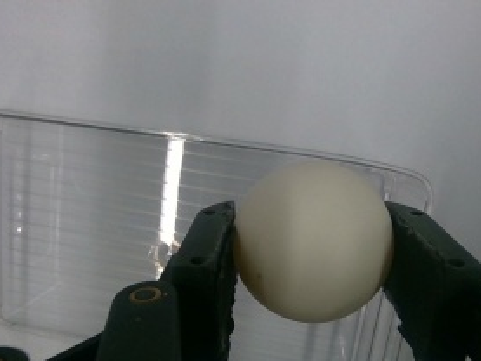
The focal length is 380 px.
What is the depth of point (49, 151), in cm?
24.4
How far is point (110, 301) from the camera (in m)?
0.26
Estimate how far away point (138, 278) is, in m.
0.26
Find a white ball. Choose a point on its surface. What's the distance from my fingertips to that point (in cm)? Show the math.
Where the fingertips would meet: at (308, 233), depth: about 11.4 cm
White ball: at (313, 247), depth: about 7.5 cm
Forward = object depth - fingertip depth = 7.5 - 11.4 = -3.9 cm
Right of the fingertips: about -0.2 cm
Down from the fingertips: about 0.0 cm
Distance = sqrt(forward^2 + right^2 + down^2) = sqrt((-3.9)^2 + (-0.2)^2 + 0.0^2) = 3.9 cm
